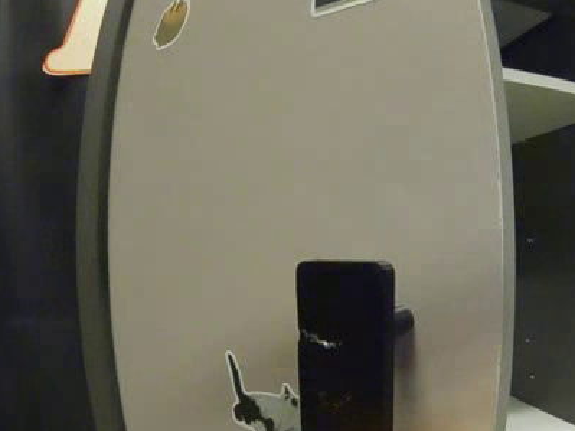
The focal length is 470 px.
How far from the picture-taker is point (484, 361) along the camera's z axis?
12.7cm

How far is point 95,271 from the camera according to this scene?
27.4cm

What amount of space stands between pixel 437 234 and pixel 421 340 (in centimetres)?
3.9

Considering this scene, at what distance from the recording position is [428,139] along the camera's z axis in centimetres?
14.4

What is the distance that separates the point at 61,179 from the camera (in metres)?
0.682

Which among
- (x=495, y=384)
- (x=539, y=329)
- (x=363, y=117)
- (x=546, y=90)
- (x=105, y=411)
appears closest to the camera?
(x=495, y=384)

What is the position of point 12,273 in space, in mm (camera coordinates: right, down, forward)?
(-458, 97, 660)

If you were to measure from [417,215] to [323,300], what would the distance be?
0.050 m

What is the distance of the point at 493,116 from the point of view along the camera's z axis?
0.134 m

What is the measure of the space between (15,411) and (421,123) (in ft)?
2.752

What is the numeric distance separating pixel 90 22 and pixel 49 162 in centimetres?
28.3

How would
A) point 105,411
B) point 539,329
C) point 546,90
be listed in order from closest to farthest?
point 105,411 < point 546,90 < point 539,329

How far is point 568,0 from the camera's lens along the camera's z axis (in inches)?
16.20

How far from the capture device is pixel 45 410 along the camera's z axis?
65.4 centimetres

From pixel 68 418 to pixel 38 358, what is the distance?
0.130m

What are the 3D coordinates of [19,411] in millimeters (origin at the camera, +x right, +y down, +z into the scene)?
(-485, 373, 644)

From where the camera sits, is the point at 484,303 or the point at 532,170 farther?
the point at 532,170

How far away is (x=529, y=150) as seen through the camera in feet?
1.851

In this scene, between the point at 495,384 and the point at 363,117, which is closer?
the point at 495,384

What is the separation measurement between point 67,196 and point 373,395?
69.2 centimetres

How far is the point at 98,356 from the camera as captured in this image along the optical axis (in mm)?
268

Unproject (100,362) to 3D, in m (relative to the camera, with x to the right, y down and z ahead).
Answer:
(-0.124, 0.105, 0.268)
